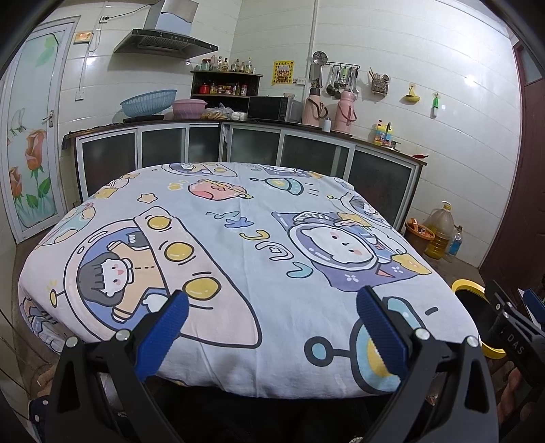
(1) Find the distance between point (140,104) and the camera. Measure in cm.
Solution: 119.6 centimeters
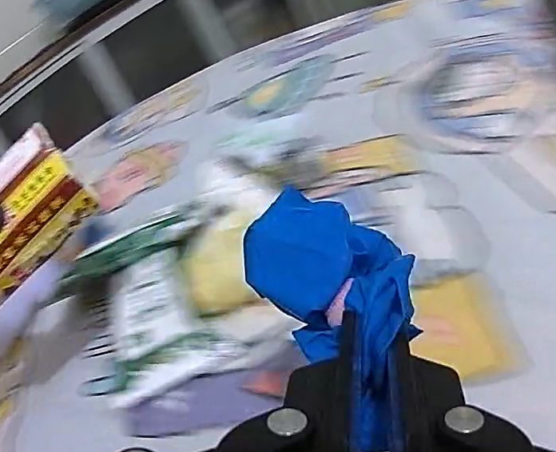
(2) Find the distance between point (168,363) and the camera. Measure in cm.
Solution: 30.6 centimeters
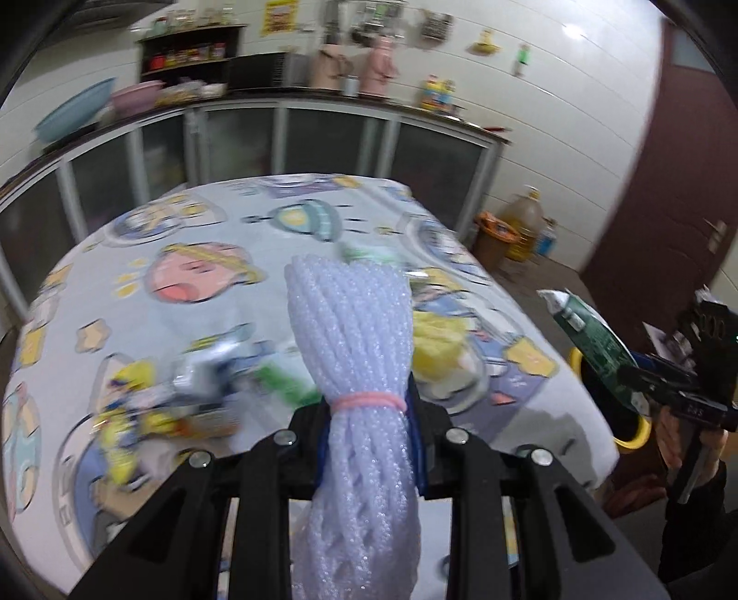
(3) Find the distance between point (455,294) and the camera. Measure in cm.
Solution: 42.2 centimeters
